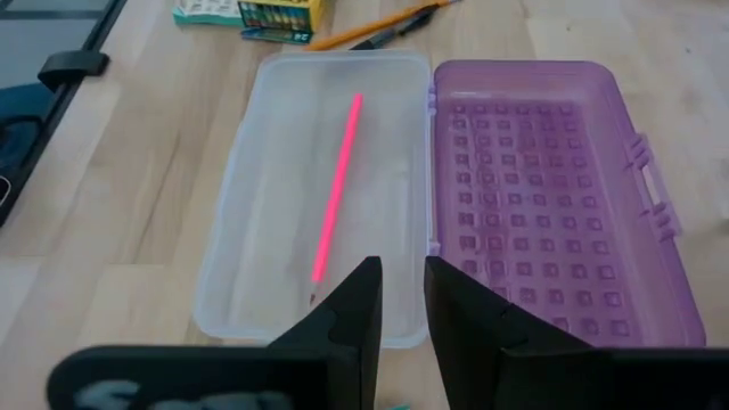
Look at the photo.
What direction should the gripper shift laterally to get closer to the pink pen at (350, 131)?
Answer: left
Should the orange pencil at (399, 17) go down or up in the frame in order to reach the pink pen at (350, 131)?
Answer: down
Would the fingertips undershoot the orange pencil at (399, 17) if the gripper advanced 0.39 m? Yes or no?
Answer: no
